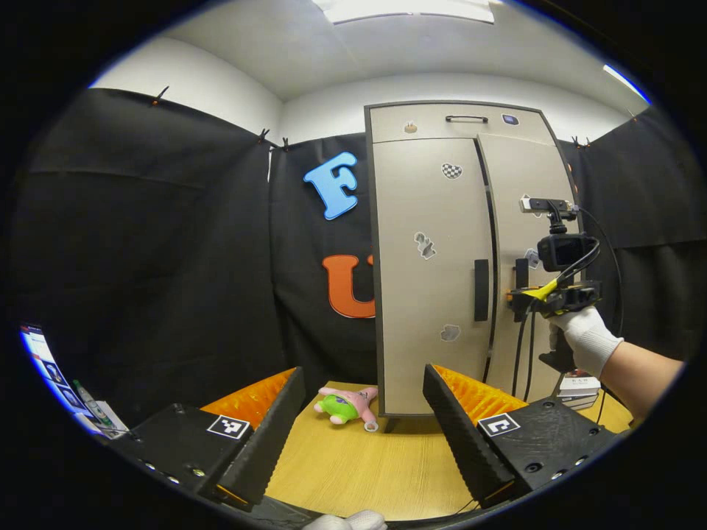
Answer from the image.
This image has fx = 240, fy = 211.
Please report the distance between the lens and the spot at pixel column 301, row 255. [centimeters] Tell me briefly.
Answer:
I'd estimate 106.9 centimeters.
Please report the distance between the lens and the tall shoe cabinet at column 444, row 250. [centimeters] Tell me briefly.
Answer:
I'd estimate 47.9 centimeters.
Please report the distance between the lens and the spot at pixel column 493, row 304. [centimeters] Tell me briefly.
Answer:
I'd estimate 45.2 centimeters.
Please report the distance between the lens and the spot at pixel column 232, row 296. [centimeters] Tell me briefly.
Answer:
I'd estimate 83.3 centimeters.
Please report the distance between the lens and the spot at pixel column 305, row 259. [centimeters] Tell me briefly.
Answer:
I'd estimate 106.7 centimeters.
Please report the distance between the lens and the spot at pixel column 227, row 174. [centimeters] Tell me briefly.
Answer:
I'd estimate 81.8 centimeters.
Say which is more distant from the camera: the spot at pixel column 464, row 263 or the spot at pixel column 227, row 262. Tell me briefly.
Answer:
That would be the spot at pixel column 227, row 262.
